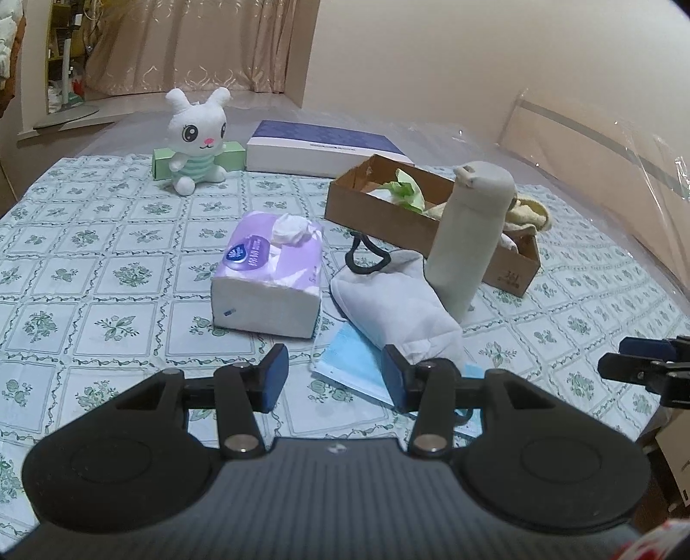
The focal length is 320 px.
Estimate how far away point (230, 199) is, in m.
0.509
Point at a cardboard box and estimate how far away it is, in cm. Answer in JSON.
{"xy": [353, 209], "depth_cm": 47.0}
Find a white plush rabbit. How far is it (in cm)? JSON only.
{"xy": [197, 127], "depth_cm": 44.7}
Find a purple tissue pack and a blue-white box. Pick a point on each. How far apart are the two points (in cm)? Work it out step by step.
Purple tissue pack: at (264, 284), depth ≈ 26.4 cm
Blue-white box: at (296, 148), depth ≈ 60.5 cm
Gap across the image ≈ 25.8 cm
Depth gap = 60.5 - 26.4 = 34.1 cm
Straight-line distance = √(gap across the image² + depth gap²) = √(25.8² + 34.1²) = 42.8 cm
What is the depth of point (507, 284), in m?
0.420
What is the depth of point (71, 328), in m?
0.240
